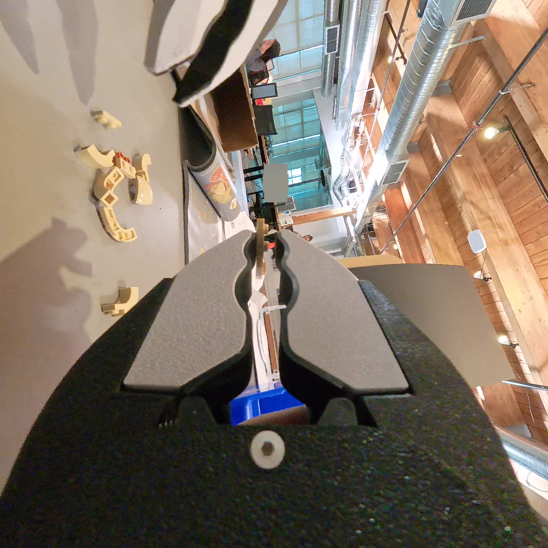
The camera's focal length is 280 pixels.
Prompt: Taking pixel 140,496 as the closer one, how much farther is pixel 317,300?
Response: 0.042 meters

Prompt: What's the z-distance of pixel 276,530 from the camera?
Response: 0.044 meters

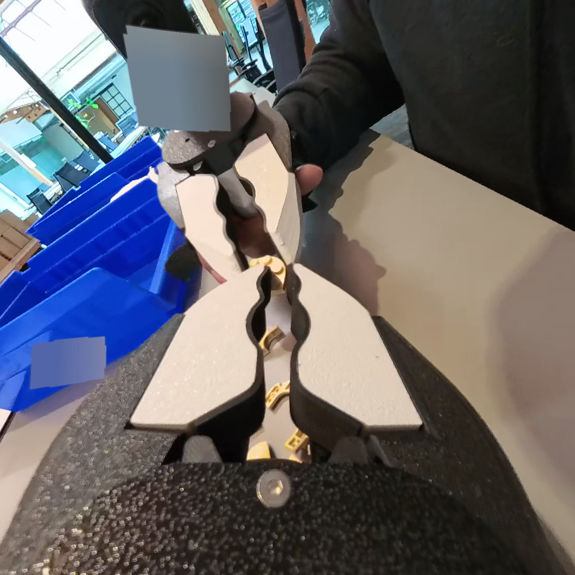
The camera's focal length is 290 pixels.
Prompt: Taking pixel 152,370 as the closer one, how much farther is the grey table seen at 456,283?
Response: 0.114 meters

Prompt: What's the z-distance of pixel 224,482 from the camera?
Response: 0.049 meters

